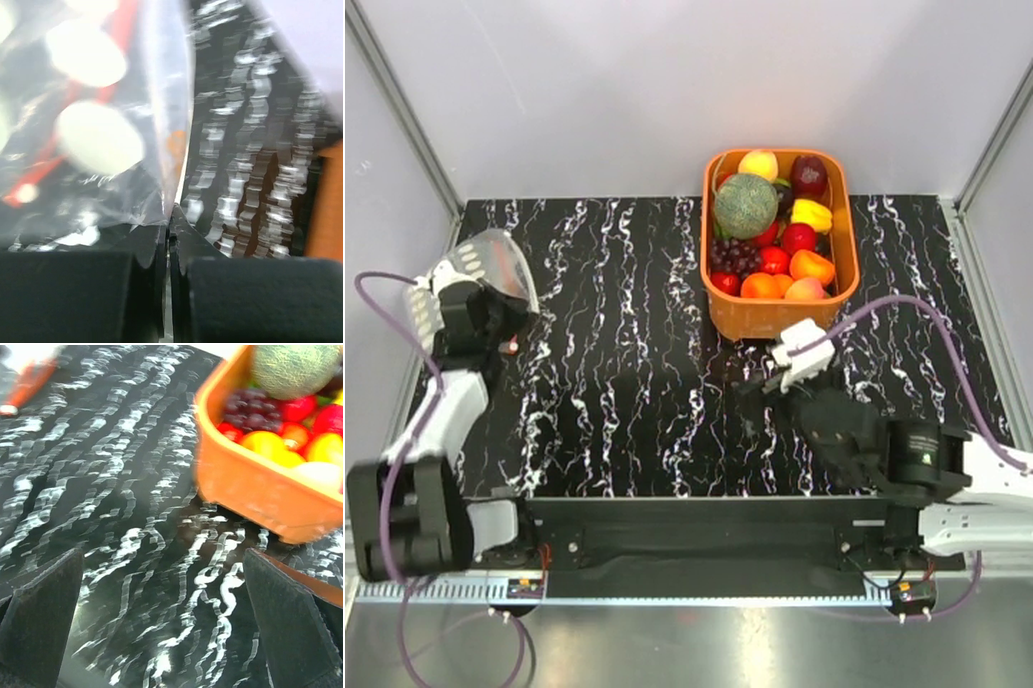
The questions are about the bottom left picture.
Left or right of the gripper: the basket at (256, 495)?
right
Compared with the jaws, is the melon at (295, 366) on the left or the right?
right
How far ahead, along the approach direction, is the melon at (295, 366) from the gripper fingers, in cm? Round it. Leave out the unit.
33
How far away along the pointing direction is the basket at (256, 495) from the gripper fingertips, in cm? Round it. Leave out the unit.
19
